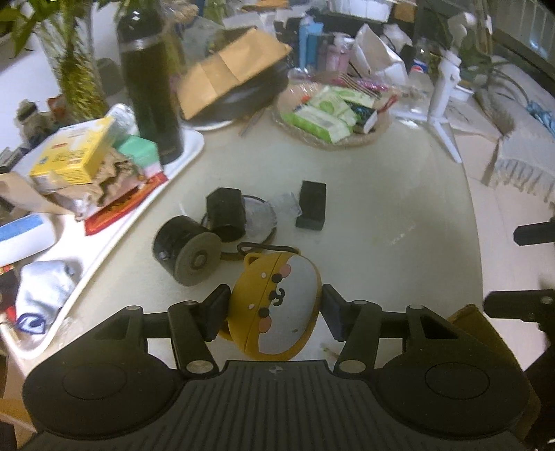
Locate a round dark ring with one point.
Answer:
(256, 222)

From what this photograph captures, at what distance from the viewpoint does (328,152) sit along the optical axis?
0.39 metres

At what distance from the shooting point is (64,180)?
22.4 centimetres

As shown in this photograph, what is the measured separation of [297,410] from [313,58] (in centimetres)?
72.6

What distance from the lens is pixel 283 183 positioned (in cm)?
34.4

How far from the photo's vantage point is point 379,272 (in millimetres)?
261

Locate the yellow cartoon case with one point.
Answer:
(273, 305)

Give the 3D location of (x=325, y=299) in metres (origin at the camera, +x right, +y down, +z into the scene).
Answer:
(0.026, 0.035, 0.129)

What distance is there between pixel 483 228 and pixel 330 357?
111.3 centimetres

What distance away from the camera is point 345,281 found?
0.25m

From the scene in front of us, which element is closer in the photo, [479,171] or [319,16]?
[319,16]

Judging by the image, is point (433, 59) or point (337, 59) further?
point (433, 59)

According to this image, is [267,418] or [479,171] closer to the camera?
[267,418]

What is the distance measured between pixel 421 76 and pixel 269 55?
847mm

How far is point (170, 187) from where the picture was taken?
0.34 metres

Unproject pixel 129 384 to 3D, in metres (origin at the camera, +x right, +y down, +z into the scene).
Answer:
(-0.036, 0.038, 0.048)

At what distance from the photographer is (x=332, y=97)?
414 mm

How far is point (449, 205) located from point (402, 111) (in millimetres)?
267

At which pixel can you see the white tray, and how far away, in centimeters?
(187, 152), 37.2 centimeters

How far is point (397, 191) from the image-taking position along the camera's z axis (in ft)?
1.12
